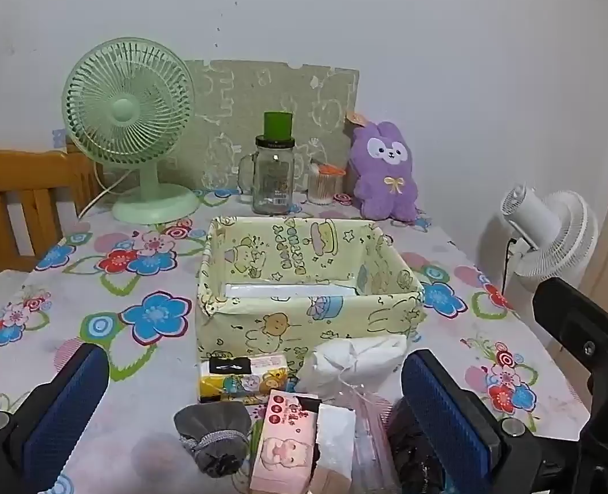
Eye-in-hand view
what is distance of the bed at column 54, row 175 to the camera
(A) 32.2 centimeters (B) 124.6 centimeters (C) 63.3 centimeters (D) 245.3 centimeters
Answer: C
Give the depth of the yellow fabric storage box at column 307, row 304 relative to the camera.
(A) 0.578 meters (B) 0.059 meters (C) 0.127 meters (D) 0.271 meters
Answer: D
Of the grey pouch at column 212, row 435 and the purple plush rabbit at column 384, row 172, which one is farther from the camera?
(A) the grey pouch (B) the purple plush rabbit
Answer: B
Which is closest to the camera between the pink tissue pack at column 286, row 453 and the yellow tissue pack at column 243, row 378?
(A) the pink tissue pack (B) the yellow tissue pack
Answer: A
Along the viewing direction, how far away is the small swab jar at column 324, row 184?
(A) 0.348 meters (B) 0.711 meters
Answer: B
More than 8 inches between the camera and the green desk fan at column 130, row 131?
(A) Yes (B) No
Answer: A
